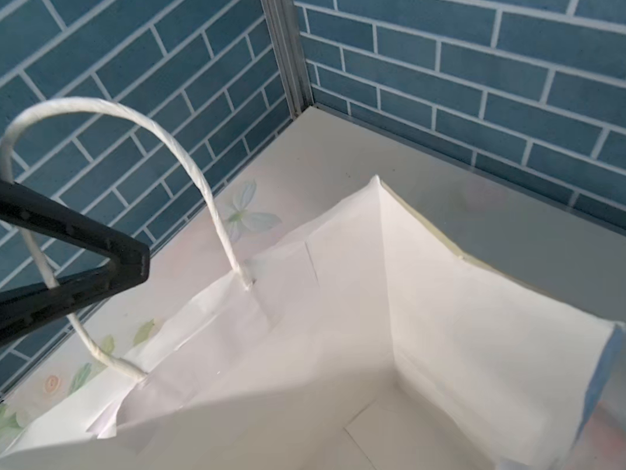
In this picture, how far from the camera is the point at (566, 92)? 41.8 cm
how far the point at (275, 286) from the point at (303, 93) 55.3 cm
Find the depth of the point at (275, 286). 20.4 cm
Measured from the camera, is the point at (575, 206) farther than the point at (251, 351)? yes
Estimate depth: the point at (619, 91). 38.6 cm
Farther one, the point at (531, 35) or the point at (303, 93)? the point at (303, 93)
